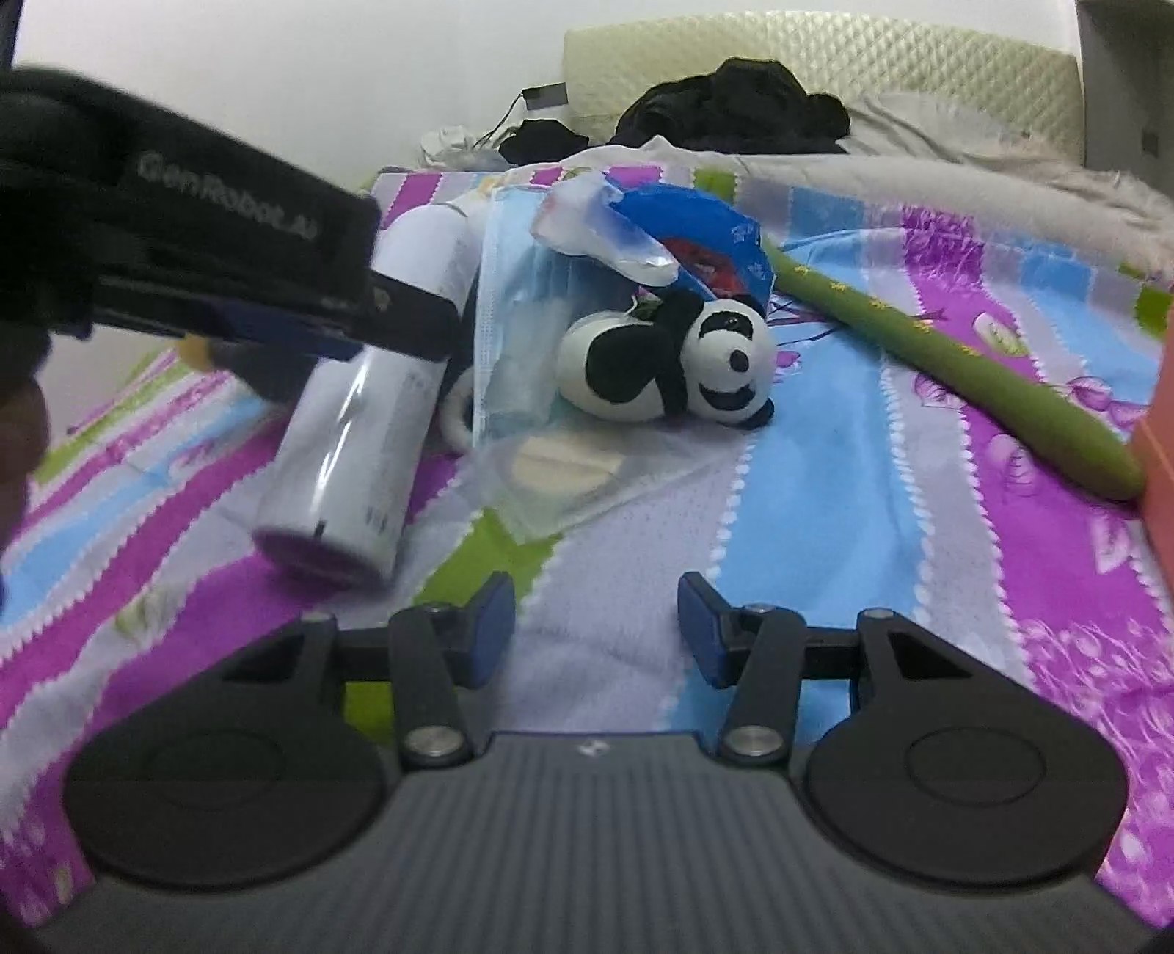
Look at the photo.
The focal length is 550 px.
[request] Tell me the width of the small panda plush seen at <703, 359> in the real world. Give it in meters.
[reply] 0.062 meters
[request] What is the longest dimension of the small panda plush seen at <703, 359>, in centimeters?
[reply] 10.4 centimeters
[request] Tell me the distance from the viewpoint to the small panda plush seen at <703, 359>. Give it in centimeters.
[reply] 24.4 centimeters
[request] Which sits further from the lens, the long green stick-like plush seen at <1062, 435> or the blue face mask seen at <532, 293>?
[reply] the blue face mask
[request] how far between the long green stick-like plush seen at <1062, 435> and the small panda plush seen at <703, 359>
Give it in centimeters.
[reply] 19.4 centimeters
